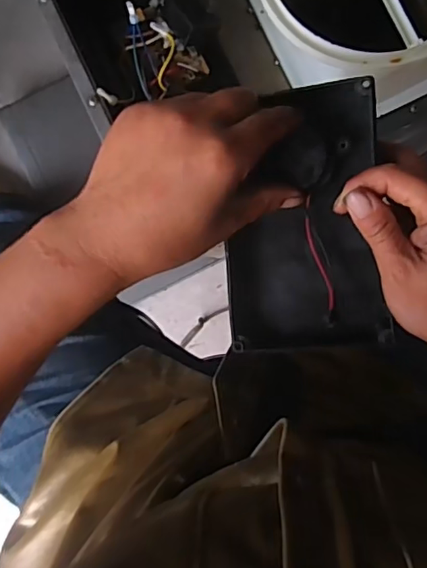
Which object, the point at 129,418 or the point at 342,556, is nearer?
the point at 342,556

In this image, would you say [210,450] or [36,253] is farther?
[210,450]

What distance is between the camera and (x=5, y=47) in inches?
41.96

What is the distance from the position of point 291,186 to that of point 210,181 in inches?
2.69

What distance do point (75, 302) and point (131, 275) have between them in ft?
0.093

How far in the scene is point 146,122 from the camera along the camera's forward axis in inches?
10.26

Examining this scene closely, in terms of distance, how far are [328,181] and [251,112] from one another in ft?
0.242

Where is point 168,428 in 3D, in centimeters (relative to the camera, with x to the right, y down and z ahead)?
(-3.4, 11.3, 44.7)

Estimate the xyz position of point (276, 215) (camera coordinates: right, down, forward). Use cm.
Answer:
(4.1, -4.5, 33.6)

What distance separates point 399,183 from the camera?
0.273m

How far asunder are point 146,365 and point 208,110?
12.31 inches

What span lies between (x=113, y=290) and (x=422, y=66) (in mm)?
415

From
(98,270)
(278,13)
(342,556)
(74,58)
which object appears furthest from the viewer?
(74,58)

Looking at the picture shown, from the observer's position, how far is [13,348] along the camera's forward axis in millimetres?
267

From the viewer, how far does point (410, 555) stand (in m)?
0.220

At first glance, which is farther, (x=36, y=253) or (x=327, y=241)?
(x=327, y=241)

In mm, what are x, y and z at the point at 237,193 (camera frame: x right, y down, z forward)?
(13, -48, 276)

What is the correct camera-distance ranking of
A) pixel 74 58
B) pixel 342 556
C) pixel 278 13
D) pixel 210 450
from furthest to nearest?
1. pixel 74 58
2. pixel 278 13
3. pixel 210 450
4. pixel 342 556

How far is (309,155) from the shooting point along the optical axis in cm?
29.8

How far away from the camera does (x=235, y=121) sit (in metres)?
0.259

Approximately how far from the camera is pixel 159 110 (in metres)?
0.261

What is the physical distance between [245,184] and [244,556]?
0.172 m

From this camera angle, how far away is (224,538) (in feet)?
0.810
